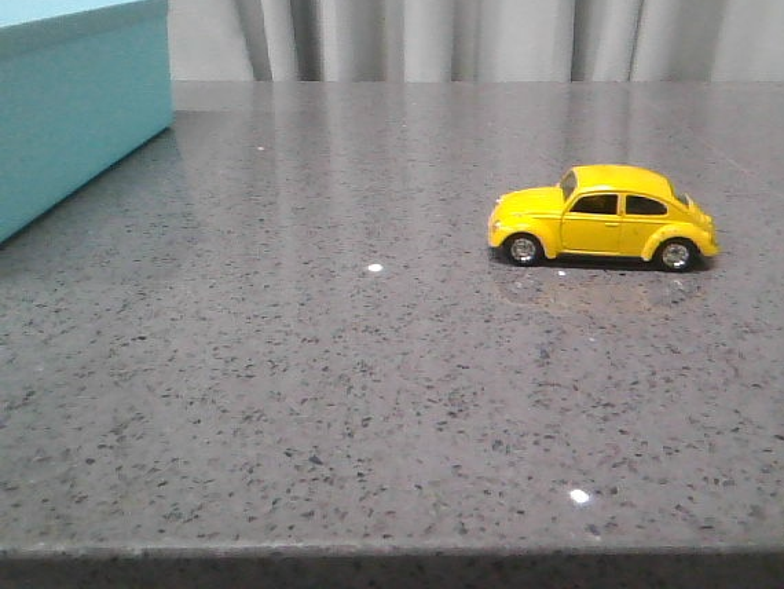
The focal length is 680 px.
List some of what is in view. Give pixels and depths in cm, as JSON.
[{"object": "yellow toy beetle car", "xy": [634, 212], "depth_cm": 30.3}, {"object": "white pleated curtain", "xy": [249, 4], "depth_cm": 79.1}]
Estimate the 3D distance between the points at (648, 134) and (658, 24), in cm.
11.9
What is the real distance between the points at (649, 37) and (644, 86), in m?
0.05
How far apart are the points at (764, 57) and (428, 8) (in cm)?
39.1
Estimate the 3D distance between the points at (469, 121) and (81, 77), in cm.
52.1
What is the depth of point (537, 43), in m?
0.74
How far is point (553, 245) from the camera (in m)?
0.31
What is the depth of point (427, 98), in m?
0.76
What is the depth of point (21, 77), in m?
0.34
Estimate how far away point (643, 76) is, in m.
0.75
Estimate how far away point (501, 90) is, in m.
0.77
